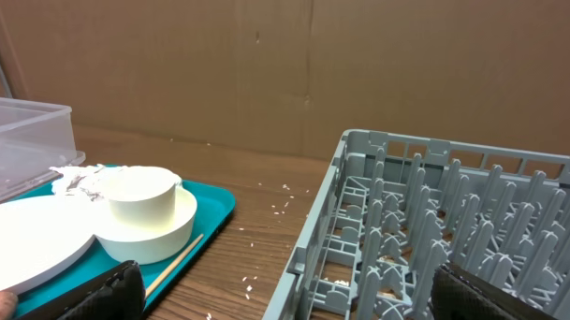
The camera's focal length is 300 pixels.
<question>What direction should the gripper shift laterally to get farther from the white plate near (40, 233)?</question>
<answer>right</answer>
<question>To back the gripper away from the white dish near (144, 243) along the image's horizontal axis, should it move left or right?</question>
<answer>right</answer>
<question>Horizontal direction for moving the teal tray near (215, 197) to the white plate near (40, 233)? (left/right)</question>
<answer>left</answer>
